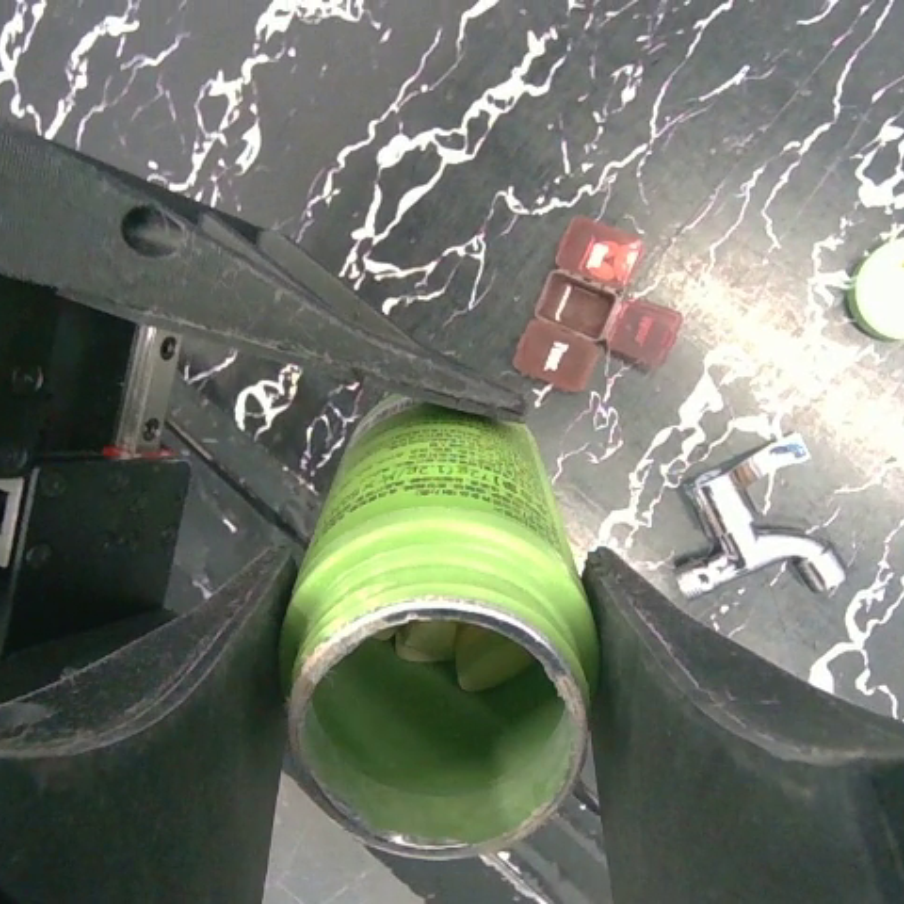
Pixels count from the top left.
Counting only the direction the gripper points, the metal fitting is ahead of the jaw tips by 15.9cm.
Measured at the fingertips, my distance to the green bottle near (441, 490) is 2.4cm.
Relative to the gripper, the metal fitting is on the right.
